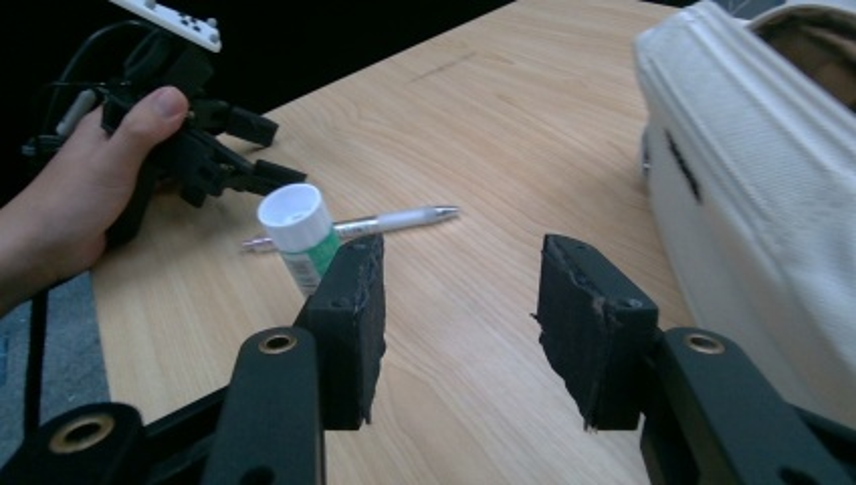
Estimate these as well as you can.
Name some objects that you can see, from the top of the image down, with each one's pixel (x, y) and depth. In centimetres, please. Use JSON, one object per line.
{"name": "white fabric bag", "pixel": [747, 154], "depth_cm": 14.1}
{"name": "silver pen", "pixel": [422, 215], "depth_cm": 28.6}

